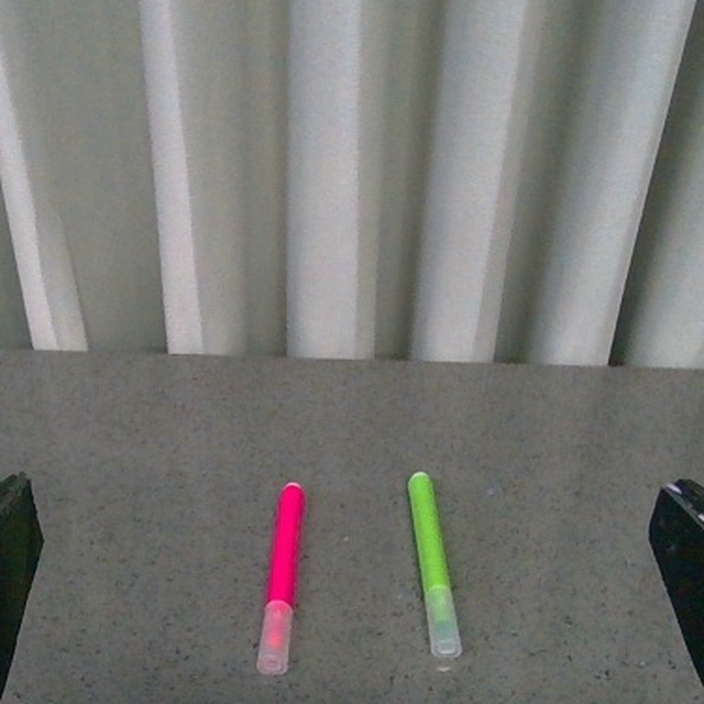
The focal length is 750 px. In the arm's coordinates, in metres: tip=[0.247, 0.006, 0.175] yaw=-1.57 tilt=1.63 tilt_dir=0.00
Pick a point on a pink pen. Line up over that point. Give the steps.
Pink pen: at (285, 547)
Spot straight below the gripper: below the picture
Error right in the picture: about -0.007 m
Error up in the picture: about 0.255 m
Picture right, in the arm's axes = (cos(yaw), sin(yaw)) = (cos(-1.57), sin(-1.57)) = (0.001, -1.000)
Picture up, in the arm's axes = (-sin(yaw), cos(yaw)) = (1.000, 0.001)
Move = error right * picture right + error up * picture up = -0.007 * (0.001, -1.000) + 0.255 * (1.000, 0.001) = (0.255, 0.007) m
Target = tip + move = (0.247, 0.006) + (0.255, 0.007) = (0.502, 0.013) m
Distance to move = sqrt(0.255^2 + 0.007^2) = 0.255 m
Lined up before the move (within 0.02 m)? 0.255 >= 0.02, so no
